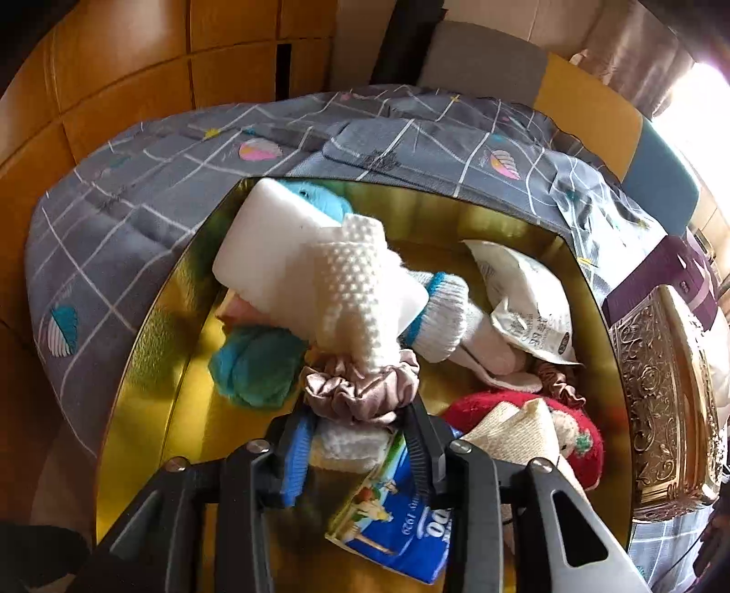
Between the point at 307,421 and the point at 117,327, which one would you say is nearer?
the point at 307,421

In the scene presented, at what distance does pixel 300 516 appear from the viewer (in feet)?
0.389

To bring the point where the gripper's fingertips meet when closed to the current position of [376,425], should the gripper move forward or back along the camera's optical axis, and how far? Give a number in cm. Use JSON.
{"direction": "back", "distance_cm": 2.7}

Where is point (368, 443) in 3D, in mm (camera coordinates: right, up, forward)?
(4, -49, 103)

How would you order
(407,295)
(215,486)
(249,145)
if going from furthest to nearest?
(249,145), (407,295), (215,486)

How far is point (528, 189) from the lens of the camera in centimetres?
34.8

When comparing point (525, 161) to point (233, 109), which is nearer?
point (525, 161)

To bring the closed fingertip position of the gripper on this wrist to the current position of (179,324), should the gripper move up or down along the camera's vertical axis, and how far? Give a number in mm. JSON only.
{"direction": "up", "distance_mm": 31}

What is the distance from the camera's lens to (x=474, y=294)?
0.211 metres

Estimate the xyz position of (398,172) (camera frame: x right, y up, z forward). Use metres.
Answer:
(0.047, 0.175, 0.303)

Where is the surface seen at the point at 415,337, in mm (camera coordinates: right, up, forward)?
(31, -11, 151)

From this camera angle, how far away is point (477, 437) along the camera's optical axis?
0.333 ft

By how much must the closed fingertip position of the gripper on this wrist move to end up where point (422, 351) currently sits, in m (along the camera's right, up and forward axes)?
(0.036, 0.016, 0.024)

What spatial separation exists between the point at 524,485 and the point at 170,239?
301mm

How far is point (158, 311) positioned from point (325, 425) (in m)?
0.105

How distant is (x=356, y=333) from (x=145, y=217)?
11.40 inches

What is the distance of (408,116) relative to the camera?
411 mm

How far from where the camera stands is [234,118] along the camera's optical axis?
389mm

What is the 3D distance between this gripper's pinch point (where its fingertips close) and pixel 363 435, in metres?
0.030

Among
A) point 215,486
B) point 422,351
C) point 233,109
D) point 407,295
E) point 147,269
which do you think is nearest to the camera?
point 215,486

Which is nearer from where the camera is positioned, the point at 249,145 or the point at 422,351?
the point at 422,351

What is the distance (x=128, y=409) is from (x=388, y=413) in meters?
0.123

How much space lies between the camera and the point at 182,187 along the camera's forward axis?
0.262 meters

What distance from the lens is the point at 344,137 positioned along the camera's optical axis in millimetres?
312

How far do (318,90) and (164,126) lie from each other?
2.734 ft

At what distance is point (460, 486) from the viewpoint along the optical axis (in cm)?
6.2

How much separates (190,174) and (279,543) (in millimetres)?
386
